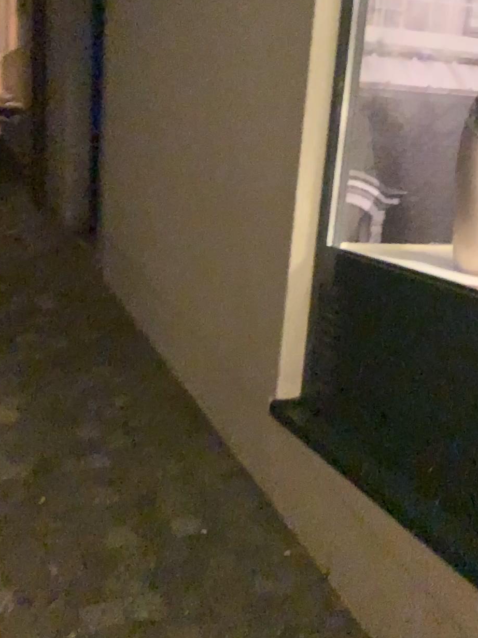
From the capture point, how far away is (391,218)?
8.02 ft

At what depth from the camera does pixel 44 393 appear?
10.2 feet

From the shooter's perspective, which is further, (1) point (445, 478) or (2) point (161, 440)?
(2) point (161, 440)

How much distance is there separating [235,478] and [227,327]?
1.58 ft

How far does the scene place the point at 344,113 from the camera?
88.8 inches

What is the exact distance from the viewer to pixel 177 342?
3.19 m

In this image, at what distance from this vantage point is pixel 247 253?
99.5 inches

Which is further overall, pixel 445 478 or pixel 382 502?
pixel 382 502

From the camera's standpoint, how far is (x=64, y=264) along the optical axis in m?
4.71

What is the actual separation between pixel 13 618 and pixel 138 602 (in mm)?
294

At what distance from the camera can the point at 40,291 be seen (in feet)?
13.9

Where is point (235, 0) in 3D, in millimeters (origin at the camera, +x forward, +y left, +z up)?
(2622, 12, 1008)

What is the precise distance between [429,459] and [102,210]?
9.98 feet

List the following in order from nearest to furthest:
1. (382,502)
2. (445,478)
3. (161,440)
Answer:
1. (445,478)
2. (382,502)
3. (161,440)

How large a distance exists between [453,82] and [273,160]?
0.56m

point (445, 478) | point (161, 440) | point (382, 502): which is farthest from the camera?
point (161, 440)

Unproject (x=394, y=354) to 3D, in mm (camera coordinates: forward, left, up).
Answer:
(1962, -364, -83)

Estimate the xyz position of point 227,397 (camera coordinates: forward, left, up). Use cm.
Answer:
(271, 4, -25)

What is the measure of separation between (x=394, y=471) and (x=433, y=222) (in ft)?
2.94

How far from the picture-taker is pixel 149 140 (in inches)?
138

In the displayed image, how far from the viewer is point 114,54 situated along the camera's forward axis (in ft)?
13.3

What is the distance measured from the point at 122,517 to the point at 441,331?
1.10 m
